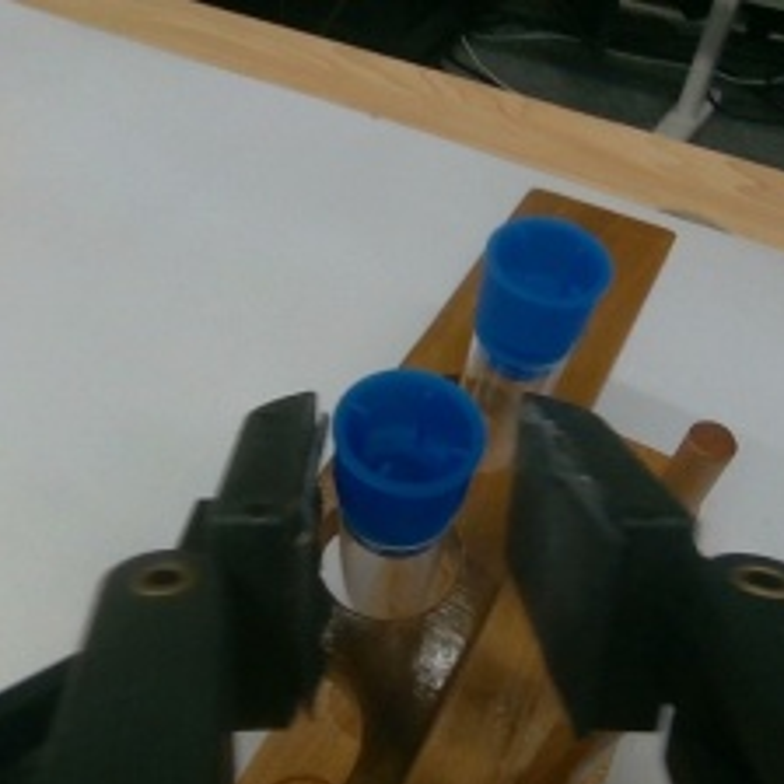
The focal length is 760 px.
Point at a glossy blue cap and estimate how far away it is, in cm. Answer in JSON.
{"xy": [407, 418], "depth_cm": 7.9}
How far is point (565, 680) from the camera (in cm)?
8.3
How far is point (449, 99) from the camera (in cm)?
41.9
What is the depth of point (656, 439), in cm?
24.0
